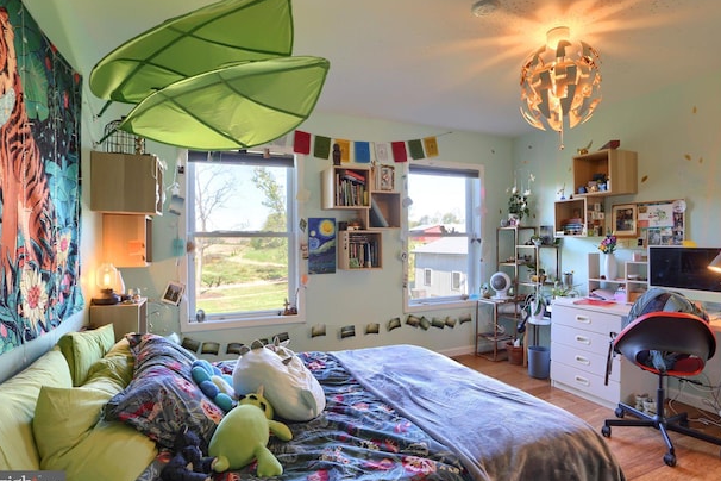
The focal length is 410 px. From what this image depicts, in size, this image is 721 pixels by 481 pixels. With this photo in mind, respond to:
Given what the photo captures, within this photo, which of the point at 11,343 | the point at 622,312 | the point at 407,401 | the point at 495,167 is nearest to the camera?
the point at 11,343

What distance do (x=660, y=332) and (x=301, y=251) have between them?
263cm

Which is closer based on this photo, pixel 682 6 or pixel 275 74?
pixel 275 74

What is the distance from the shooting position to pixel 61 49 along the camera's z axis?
187 cm

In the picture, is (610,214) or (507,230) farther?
(507,230)

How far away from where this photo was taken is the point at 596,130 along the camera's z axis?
12.1ft

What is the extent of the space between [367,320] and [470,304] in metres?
1.25

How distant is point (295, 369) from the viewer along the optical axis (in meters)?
1.84

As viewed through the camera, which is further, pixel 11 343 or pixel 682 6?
pixel 682 6

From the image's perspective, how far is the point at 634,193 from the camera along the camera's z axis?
339 centimetres

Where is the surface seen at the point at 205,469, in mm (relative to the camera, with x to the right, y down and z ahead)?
(-488, 720, 1284)

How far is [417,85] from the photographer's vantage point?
3060mm

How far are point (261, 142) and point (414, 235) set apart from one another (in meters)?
2.96

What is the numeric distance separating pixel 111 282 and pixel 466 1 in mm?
2522

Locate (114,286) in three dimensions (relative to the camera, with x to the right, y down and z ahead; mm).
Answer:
(-1502, 281, 2514)

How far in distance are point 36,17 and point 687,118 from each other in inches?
157

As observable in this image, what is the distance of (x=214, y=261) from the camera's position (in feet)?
11.2

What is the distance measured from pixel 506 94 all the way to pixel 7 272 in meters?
3.25

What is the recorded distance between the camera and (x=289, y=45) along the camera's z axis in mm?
1176

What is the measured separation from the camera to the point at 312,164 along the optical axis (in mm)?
3675

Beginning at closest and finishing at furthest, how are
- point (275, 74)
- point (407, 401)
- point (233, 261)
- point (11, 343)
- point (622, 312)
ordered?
point (275, 74) → point (11, 343) → point (407, 401) → point (622, 312) → point (233, 261)

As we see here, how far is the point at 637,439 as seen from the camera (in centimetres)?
256

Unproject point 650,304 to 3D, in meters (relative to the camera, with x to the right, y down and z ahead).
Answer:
(1.83, 0.40, 2.56)
